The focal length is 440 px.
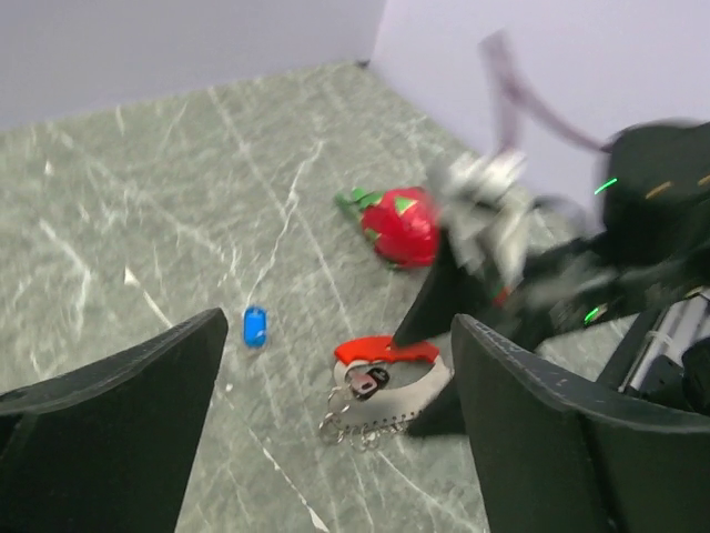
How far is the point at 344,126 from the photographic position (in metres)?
0.733

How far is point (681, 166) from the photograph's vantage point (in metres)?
0.206

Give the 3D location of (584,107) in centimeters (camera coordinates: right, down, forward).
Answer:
(36.2, -25.4, 67.5)

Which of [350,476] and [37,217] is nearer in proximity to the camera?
[350,476]

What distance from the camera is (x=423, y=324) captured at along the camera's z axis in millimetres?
362

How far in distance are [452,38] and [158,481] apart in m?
0.847

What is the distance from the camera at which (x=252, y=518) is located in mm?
345

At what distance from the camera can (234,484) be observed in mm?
357

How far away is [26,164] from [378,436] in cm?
51.4

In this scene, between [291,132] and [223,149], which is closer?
[223,149]

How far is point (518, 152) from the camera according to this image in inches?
30.78

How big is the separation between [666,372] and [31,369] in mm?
700

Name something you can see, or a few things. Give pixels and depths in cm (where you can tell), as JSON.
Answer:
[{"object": "red carabiner keyring", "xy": [388, 352]}, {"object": "tiny blue-headed metal key", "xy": [255, 327], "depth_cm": 44.7}, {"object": "tabletop", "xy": [166, 200], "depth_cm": 53.3}]

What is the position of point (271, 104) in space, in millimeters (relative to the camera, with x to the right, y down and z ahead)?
(-137, -273, 720)

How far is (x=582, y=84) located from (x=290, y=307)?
0.564 meters

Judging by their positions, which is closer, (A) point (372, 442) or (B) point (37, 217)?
(A) point (372, 442)

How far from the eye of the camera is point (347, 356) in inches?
17.53

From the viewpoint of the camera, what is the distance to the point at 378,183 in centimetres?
65.7
